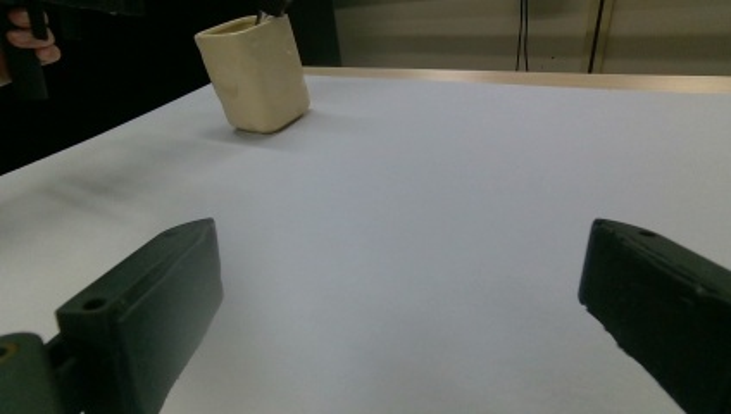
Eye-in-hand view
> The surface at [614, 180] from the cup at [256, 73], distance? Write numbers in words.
Thirteen inches
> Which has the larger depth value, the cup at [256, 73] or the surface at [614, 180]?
The cup at [256, 73]
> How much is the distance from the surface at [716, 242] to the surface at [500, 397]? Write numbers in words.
Six inches
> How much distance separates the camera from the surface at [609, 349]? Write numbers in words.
Six inches
